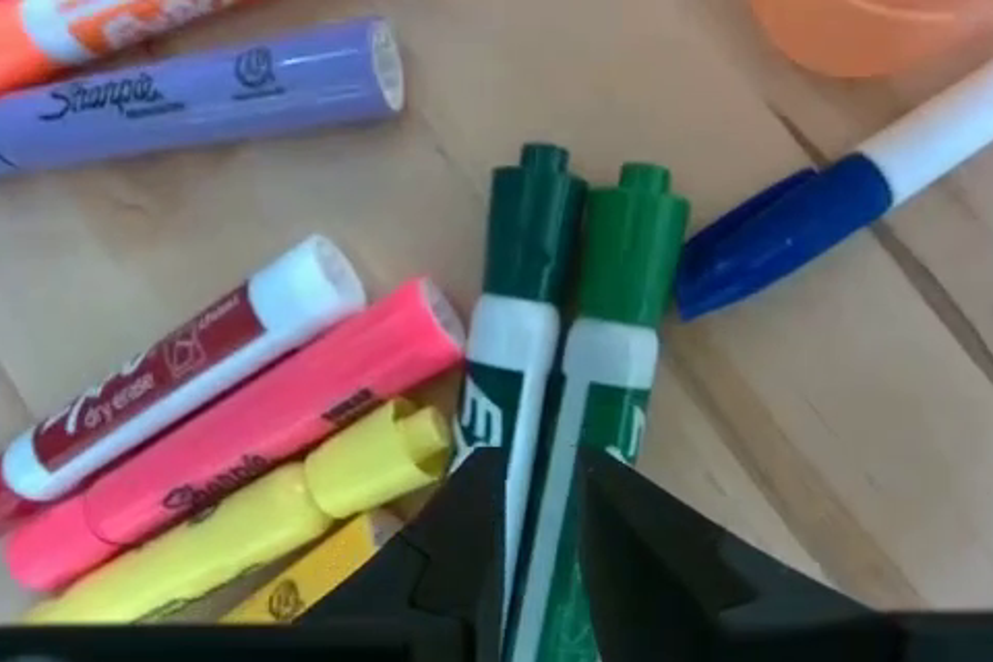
1. Which is closer to your fingertips, the blue marker at pixel 801,207 or the light green marker at pixel 625,290?
(a) the light green marker
(b) the blue marker
(a)
